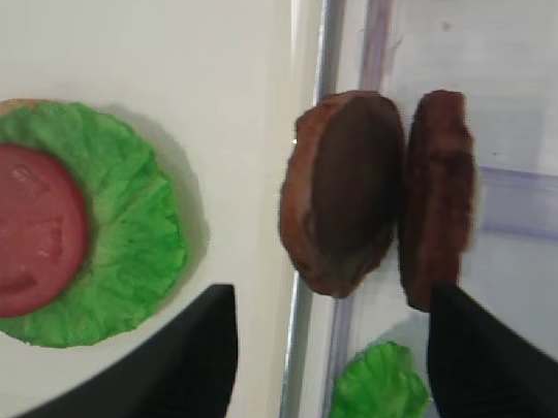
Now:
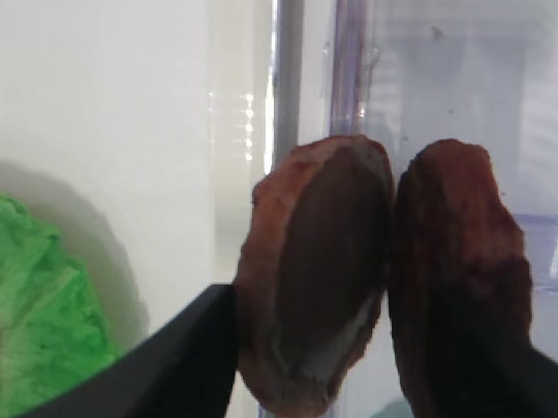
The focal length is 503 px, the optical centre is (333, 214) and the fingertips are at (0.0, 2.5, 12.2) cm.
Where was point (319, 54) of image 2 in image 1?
[355, 35]
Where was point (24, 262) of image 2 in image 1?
[126, 172]
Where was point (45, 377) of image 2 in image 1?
[129, 267]
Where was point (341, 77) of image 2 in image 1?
[371, 54]
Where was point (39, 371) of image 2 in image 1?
[125, 261]
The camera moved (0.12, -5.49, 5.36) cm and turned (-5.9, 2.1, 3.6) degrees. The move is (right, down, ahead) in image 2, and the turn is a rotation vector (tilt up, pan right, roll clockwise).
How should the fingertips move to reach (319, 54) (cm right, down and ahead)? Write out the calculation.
Match in image 1: (355, 35)
Lens distortion: small
Without the rotation = (355, 35) rotated by (5.9, -2.1, -3.6) degrees = (324, -26)
Shift in y = -26 - 54 = -80 px
Pixels from centre = -26 - 214 = -240 px
Depth = (focal length · move down - pixels from centre · move ahead) / shift = (503 · (-5.49) - (-240) · 5.36) / (-80) = (-2761.47 - (-1286.4)) / (-80) = -1475.07 / (-80) = 18.4 cm
Right of the camera = (x - centre x) · depth / focal length = (319 - 333) · 18.4 / 503 = -0.5 cm
Down from the camera = (y - centre y) · depth / focal length = (54 - 214) · 18.4 / 503 = -5.9 cm
Offset = (right, down, depth) - fingertips = (-0.5, -5.9, 18.4) - (0.0, 2.5, 12.2) = (-0.5, -8.4, 6.2) cm
If I closed now, would that point be between the fingertips? no
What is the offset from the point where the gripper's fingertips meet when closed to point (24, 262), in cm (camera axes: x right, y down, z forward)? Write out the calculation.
Match in image 1: (126, 172)
Lens distortion: small
Without the rotation = (126, 172) rotated by (5.9, -2.1, -3.6) degrees = (97, 132)
Shift in y = 132 - 262 = -130 px
Pixels from centre = 132 - 214 = -82 px
Depth = (focal length · move down - pixels from centre · move ahead) / shift = (503 · (-5.49) - (-82) · 5.36) / (-130) = (-2761.47 - (-439.52)) / (-130) = -2321.95 / (-130) = 17.9 cm
Right of the camera = (x - centre x) · depth / focal length = (24 - 333) · 17.9 / 503 = -11.0 cm
Down from the camera = (y - centre y) · depth / focal length = (262 - 214) · 17.9 / 503 = 1.7 cm
Offset = (right, down, depth) - fingertips = (-11.0, 1.7, 17.9) - (0.0, 2.5, 12.2) = (-11.0, -0.8, 5.7) cm
If I closed now, would that point be between the fingertips? no
